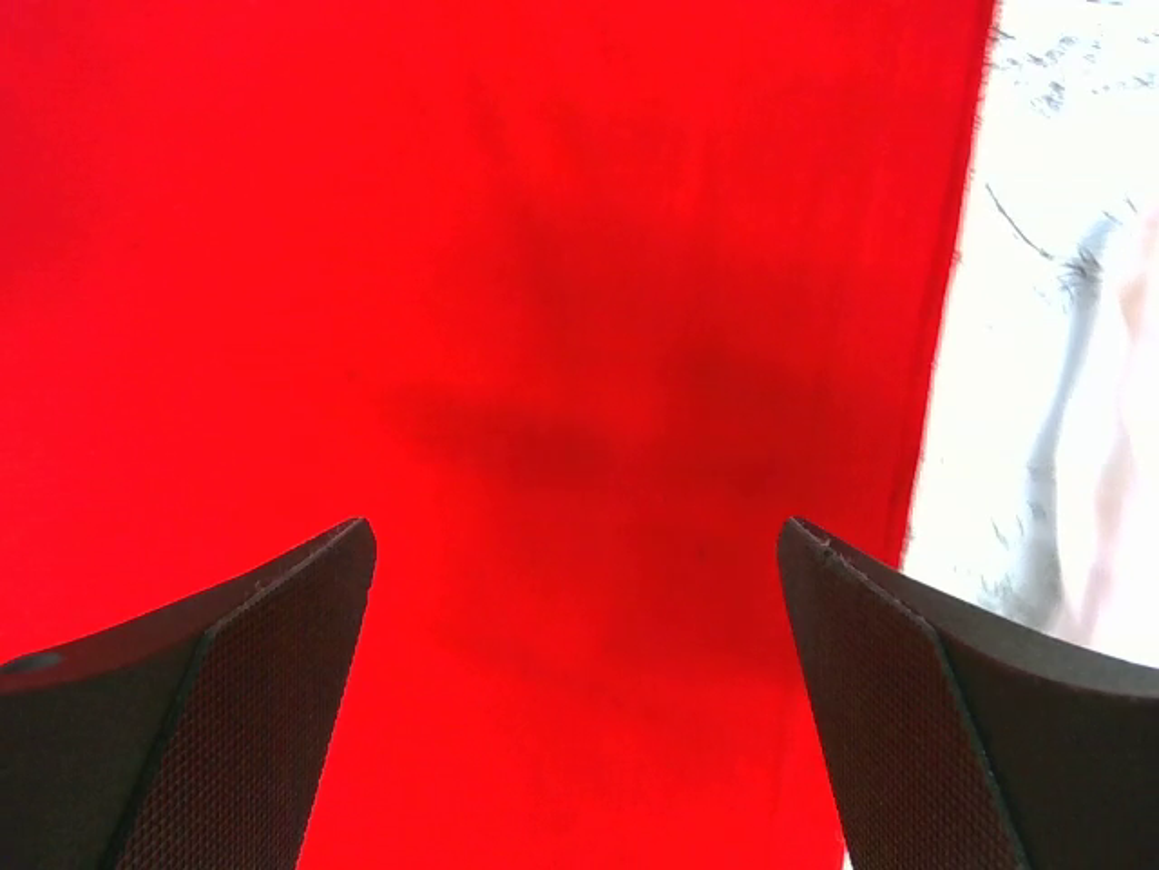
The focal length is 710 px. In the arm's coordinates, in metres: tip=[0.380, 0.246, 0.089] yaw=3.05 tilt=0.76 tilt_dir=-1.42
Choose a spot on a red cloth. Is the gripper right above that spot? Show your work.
Red cloth: pixel (540, 289)
Going straight down, the gripper lands at: (627, 474)
Error right in the image ≈ -0.026 m
Error up in the image ≈ 0.055 m
Image right, in the arm's axes = (cos(yaw), sin(yaw)) = (cos(3.05), sin(3.05)) = (-0.996, 0.091)
Image up, in the arm's axes = (-sin(yaw), cos(yaw)) = (-0.091, -0.996)
Move = error right × image right + error up × image up = -0.026 × (-0.996, 0.091) + 0.055 × (-0.091, -0.996) = (0.021, -0.057) m
New position = tip + move = (0.380, 0.246) + (0.021, -0.057) = (0.401, 0.189) m
Distance to move = √(0.021² + (-0.057)²) = 0.061 m
Lined up (within 0.02 m)? 0.061 ≥ 0.02, so no
